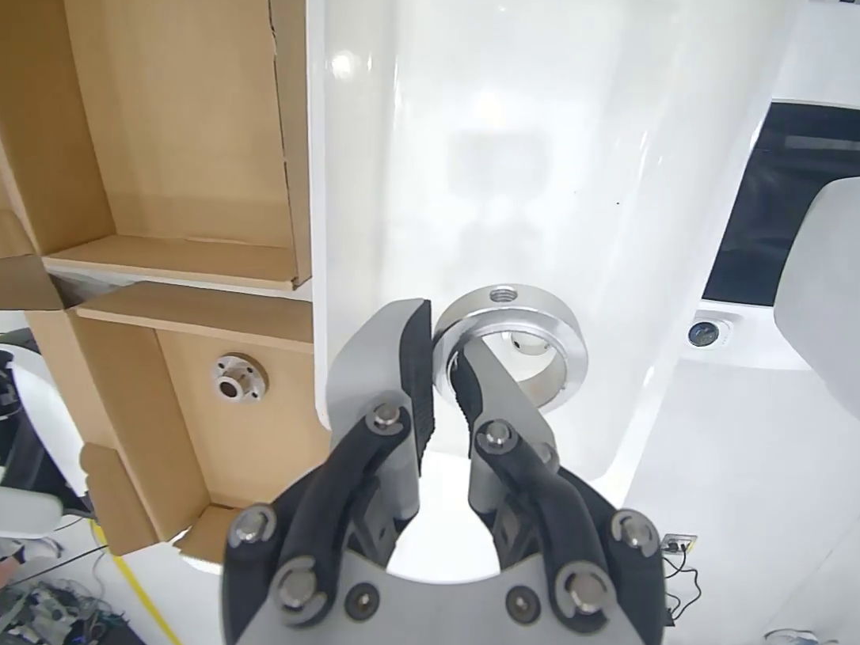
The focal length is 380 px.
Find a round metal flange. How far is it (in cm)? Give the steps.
Location: (238, 377)
Edge pixels: (212, 378), (266, 378)
Span in pixels = 266 - 212 = 54 px
Real span ~ 4.9 cm
Distance from the camera = focal length * real span / span in pixels = 380 * 4.9 / 54 = 34.5 cm
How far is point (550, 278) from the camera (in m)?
0.288
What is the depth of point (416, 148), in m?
0.261
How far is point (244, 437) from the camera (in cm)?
41.8
